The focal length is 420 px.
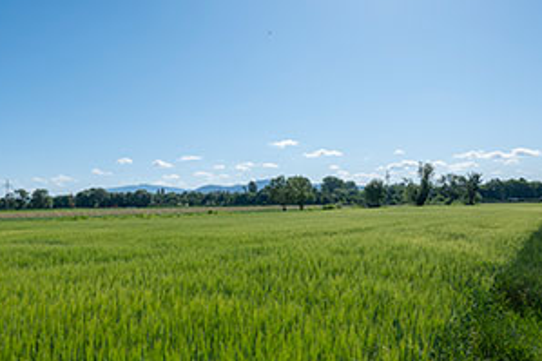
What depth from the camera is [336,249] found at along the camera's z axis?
12.5 meters

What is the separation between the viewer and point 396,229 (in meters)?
22.3

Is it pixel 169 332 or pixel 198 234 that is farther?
pixel 198 234

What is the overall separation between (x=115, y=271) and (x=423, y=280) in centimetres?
570

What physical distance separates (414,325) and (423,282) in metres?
2.74

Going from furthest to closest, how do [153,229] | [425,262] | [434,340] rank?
1. [153,229]
2. [425,262]
3. [434,340]

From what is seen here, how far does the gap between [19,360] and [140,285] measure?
3.40 m

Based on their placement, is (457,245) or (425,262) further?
(457,245)

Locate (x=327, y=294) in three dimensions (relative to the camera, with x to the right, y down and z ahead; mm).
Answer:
(730, 1654, 6178)

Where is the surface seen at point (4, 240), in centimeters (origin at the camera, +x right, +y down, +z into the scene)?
(-1242, 286, 1777)

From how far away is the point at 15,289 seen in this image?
5.99 meters

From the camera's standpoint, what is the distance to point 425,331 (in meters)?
4.56

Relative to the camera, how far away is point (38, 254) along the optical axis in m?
11.2

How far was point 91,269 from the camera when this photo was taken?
8.31m

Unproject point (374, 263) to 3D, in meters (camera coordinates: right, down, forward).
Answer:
(2.06, 1.79, 9.27)

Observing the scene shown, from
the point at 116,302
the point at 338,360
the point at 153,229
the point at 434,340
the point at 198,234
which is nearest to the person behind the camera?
the point at 338,360

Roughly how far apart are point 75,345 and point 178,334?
3.11ft

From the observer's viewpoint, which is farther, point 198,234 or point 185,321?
point 198,234

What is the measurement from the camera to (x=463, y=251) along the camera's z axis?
12.1 m

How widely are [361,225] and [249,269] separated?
19595 millimetres

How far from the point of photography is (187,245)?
14.2 metres

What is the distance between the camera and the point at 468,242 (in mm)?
15207

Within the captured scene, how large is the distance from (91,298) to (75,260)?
581 cm
